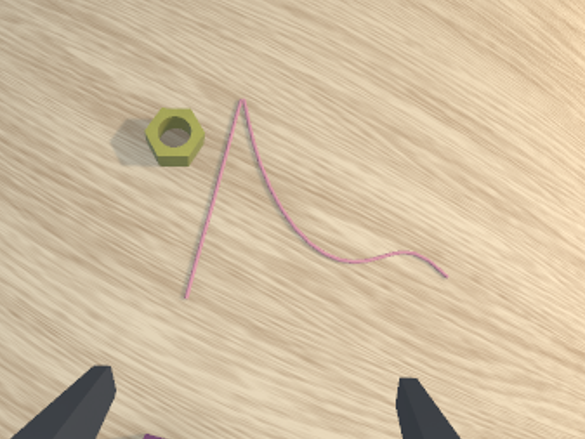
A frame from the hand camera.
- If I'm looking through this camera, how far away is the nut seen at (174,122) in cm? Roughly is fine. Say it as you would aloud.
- thirty-three centimetres
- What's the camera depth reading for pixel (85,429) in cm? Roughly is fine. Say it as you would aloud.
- eight centimetres
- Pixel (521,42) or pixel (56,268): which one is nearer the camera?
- pixel (56,268)
